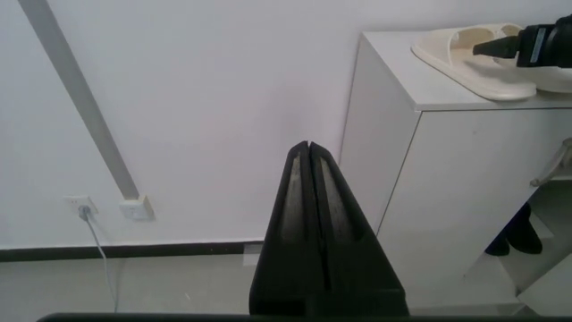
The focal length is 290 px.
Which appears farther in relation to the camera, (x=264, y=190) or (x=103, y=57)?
(x=264, y=190)

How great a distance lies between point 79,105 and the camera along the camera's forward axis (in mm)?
547

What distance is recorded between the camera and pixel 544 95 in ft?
1.052

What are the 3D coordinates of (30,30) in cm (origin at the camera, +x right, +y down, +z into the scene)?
(-41.3, -21.6, 47.5)

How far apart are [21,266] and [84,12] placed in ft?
2.879

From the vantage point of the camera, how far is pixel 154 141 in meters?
0.632

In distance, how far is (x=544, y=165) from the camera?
1.236ft

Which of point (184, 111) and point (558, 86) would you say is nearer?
point (558, 86)

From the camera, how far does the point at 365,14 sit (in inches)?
19.05

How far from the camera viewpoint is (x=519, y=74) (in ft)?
1.086

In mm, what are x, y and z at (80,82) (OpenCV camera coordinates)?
(-372, -147, 530)

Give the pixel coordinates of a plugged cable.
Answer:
[83,207]

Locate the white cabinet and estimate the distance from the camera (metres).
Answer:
[446,179], 0.376 metres

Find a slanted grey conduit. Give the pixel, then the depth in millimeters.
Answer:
[79,98], 541 millimeters

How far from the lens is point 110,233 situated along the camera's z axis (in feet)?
2.792

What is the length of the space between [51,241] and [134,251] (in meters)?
0.237

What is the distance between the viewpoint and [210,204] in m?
0.783

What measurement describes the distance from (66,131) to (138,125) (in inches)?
6.13

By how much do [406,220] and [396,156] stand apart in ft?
0.372

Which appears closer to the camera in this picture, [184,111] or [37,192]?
[184,111]
